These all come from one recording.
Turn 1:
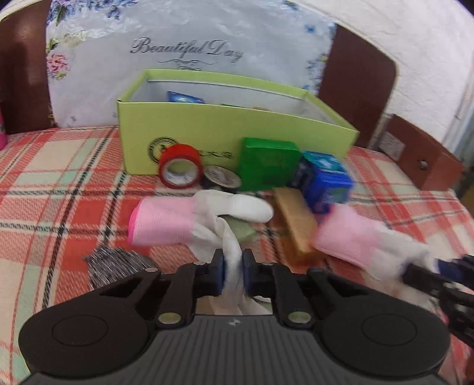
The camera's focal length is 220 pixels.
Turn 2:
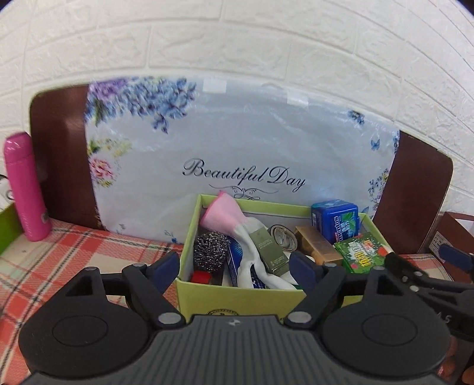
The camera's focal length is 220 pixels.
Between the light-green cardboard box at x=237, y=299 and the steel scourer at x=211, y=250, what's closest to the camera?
light-green cardboard box
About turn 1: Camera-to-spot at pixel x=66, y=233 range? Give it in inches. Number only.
6.1
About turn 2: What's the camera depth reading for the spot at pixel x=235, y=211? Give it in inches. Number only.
11.3
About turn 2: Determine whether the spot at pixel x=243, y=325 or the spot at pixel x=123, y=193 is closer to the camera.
spot at pixel x=243, y=325
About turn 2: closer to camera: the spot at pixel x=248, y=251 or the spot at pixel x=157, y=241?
spot at pixel x=248, y=251
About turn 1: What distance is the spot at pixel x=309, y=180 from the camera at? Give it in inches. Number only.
8.8
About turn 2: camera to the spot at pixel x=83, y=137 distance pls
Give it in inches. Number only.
10.5
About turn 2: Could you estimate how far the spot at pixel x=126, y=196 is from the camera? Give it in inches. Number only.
12.2
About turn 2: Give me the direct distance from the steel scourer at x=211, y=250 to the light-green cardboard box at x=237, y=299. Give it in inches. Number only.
2.9
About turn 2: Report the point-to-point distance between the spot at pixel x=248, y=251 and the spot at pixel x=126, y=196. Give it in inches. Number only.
8.0
